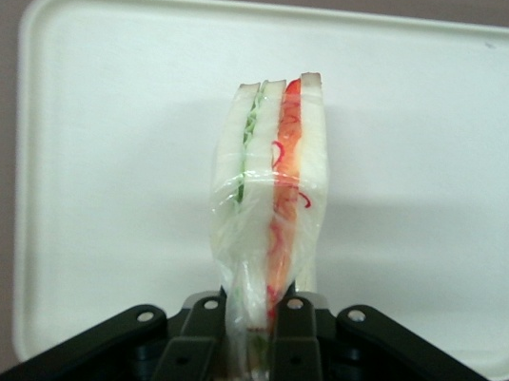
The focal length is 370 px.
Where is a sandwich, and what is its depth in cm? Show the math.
Pixel: (270, 200)
Edge pixels: (211, 222), (320, 229)
Span in the image = √((320 − 211)² + (229 − 222)²) = 109 px
Actual span ≈ 3.8 cm
Depth = focal length × actual span ÷ span in the image = 370 × 3.8 ÷ 109 = 12.9 cm
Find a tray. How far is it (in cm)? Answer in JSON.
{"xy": [442, 115], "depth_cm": 27.8}
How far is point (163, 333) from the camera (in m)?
0.11
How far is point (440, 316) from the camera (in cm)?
28.6
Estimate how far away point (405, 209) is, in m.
0.28
